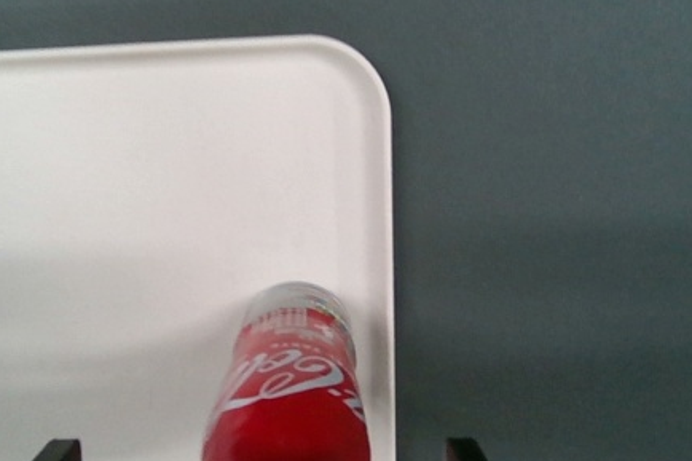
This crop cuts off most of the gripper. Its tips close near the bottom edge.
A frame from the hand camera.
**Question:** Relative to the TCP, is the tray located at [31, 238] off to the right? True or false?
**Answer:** False.

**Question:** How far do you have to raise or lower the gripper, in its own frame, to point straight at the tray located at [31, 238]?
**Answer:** Go 3.7 cm up.

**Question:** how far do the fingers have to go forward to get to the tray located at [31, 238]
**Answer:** I'd say 13.7 cm.

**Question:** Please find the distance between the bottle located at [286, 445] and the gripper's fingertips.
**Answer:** Close to 0.7 cm.

